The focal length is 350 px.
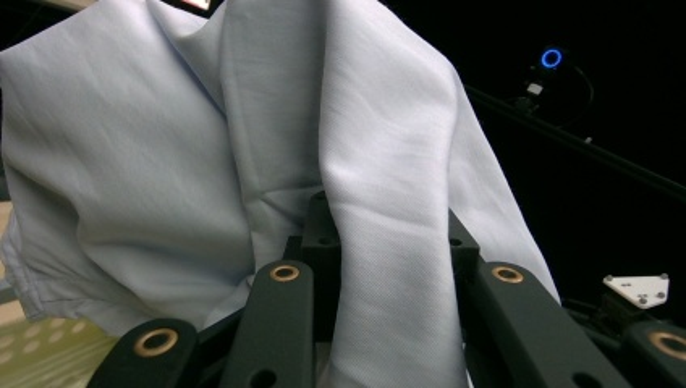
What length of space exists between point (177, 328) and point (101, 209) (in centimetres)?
7.7

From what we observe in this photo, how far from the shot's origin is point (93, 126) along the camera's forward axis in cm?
12.3

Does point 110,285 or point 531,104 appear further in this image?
point 531,104

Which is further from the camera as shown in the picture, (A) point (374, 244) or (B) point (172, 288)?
(B) point (172, 288)

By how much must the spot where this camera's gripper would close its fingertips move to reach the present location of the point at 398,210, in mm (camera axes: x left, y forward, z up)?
(-3, -34, 4)

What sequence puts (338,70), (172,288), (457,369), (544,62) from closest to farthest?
(457,369) < (338,70) < (172,288) < (544,62)

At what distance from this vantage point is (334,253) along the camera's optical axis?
8.2cm

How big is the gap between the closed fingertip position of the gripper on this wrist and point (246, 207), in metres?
0.043

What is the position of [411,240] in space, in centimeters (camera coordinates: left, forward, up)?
(-1.5, 7.6, -1.0)

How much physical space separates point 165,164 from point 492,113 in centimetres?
130.0

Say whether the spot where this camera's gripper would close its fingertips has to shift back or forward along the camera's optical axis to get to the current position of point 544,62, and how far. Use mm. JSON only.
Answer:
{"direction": "forward", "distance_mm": 1050}

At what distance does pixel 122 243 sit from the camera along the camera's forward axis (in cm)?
12.6

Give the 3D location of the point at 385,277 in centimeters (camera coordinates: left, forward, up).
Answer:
(-0.9, 7.5, -1.8)

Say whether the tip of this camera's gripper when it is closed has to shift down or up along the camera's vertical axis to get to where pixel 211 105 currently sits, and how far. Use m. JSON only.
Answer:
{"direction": "up", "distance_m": 0.039}

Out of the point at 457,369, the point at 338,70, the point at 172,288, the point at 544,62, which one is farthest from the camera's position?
the point at 544,62

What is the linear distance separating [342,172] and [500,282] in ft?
0.139

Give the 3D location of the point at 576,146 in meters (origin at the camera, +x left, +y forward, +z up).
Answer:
(-0.740, 1.105, 0.152)

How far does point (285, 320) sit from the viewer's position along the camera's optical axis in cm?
6.1

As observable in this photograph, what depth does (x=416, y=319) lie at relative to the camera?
0.232ft

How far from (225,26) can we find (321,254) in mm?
86

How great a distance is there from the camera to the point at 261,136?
116 millimetres

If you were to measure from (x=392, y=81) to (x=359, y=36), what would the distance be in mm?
15

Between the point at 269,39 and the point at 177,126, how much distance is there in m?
0.044

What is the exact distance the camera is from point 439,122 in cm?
9.4

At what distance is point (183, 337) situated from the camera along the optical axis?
60 mm

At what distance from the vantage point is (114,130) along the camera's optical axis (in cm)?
12.3

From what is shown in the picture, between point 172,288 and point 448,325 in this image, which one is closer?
point 448,325
